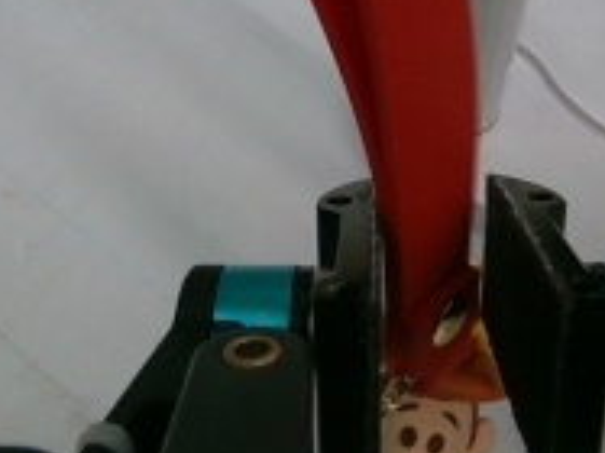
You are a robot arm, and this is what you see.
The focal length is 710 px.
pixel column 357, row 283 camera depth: 8 cm
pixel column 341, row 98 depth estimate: 22 cm
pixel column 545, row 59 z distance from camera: 22 cm
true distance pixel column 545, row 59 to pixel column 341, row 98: 7 cm
